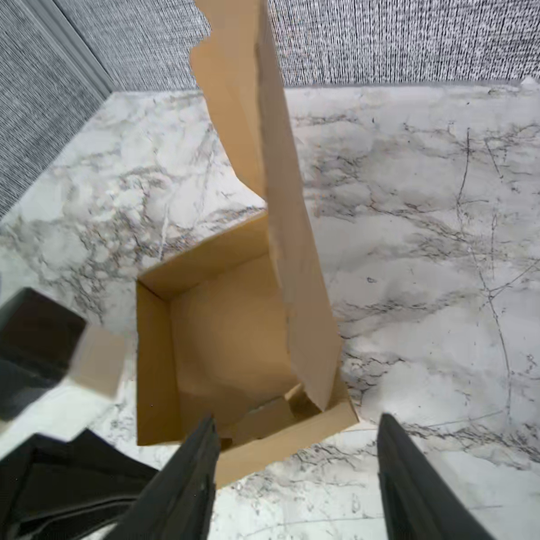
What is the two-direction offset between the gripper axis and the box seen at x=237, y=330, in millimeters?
left: 59 millimeters, down: 112 millimeters
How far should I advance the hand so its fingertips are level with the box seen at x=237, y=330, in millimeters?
182 millimeters
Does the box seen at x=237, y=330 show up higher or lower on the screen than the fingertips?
higher
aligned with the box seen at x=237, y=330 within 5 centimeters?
no
